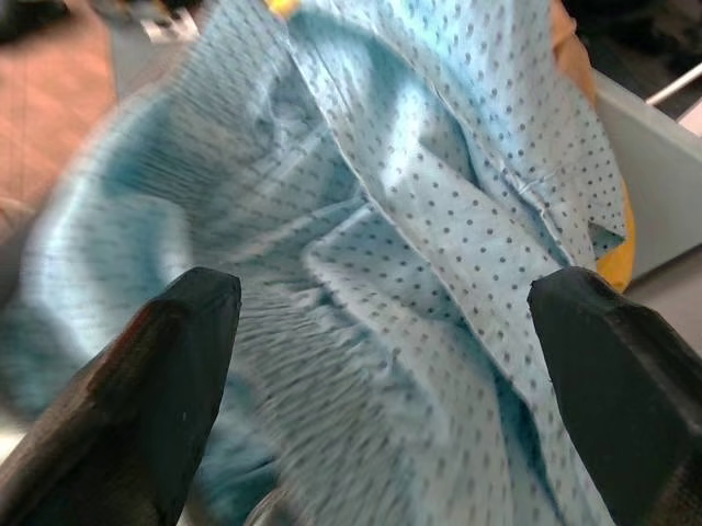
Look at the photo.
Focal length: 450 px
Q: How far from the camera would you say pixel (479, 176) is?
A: The depth is 6.3 in.
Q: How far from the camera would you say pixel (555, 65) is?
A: The depth is 6.9 in.
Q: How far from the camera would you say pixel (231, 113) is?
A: The depth is 6.6 in.
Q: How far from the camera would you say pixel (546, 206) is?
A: The depth is 6.1 in.
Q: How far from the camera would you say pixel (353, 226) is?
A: The depth is 6.1 in.
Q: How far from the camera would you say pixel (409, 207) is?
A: The depth is 6.1 in.
